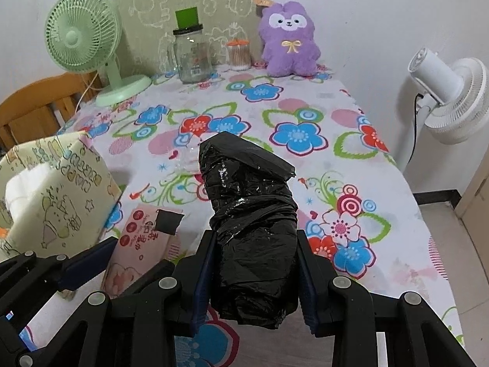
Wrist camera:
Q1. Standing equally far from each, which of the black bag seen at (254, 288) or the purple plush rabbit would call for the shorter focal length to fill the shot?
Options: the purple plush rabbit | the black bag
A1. the purple plush rabbit

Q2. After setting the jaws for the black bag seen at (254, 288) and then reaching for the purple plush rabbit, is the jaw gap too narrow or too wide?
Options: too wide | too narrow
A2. too narrow

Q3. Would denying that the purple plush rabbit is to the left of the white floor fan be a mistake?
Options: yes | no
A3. yes

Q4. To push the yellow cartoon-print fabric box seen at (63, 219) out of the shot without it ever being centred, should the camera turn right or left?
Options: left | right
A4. right

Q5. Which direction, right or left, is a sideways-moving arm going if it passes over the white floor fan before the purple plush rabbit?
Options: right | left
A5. left

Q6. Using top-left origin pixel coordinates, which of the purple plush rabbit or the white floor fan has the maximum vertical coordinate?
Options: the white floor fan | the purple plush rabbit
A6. the white floor fan

